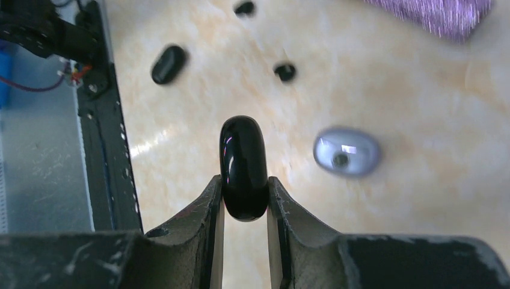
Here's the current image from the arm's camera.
less depth (the closed grey-lilac case at (346,151) vs the glossy black oval charging case at (242,163)) ... glossy black oval charging case
the glossy black oval charging case at (242,163) breadth (centimetres) ... 2.2
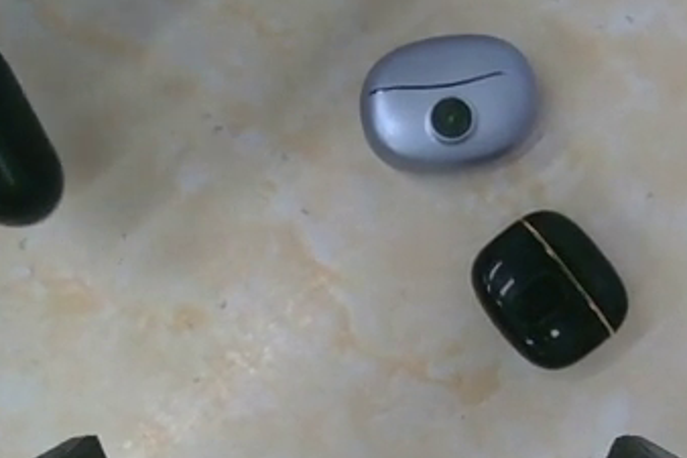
the glossy black oval case at (551,290) breadth (centimetres) ... 4.5
